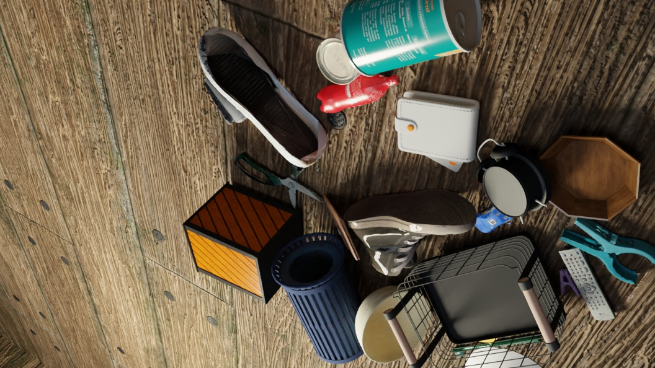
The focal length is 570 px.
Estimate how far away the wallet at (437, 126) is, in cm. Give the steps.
Opposite edges: (394, 126), (478, 126)
Actual span across the view ~ 12.0 cm
Span in the image = 478 - 394 = 84 px
Depth = focal length * actual span / span in the image = 570 * 12.0 / 84 = 81.4 cm
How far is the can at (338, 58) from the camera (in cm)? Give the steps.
Opposite edges: (323, 40), (347, 83)
Actual span across the view ~ 6.8 cm
Span in the image = sqrt((347 - 323)**2 + (83 - 40)**2) = 49 px
Depth = focal length * actual span / span in the image = 570 * 6.8 / 49 = 79.1 cm
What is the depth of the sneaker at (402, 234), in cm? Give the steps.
Opposite edges: (372, 266), (471, 203)
Actual span across the view ~ 18.9 cm
Span in the image = sqrt((471 - 372)**2 + (266 - 203)**2) = 117 px
Depth = focal length * actual span / span in the image = 570 * 18.9 / 117 = 92.1 cm
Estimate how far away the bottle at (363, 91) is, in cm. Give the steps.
Opposite edges: (320, 101), (399, 78)
Actual span across the view ~ 12.1 cm
Span in the image = sqrt((399 - 320)**2 + (101 - 78)**2) = 82 px
Depth = focal length * actual span / span in the image = 570 * 12.1 / 82 = 84.1 cm
